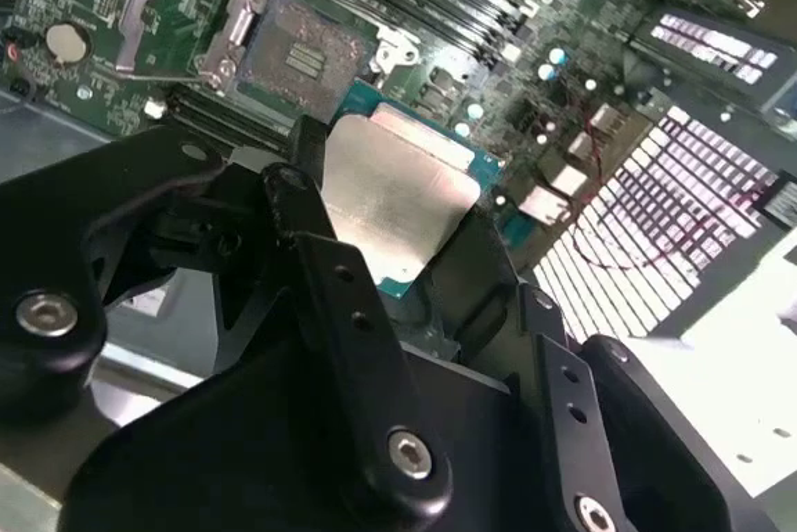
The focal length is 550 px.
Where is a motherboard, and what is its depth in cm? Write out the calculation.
Location: (223, 11)
Endpoints: (6, 66), (637, 66)
Span in pixels = 637 − 6 = 631 px
Real span ≈ 33.9 cm
Distance from the camera = focal length × real span / span in pixels = 550 × 33.9 / 631 = 29.5 cm
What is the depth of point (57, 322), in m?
0.06
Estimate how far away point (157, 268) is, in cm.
10.1
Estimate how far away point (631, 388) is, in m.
0.10
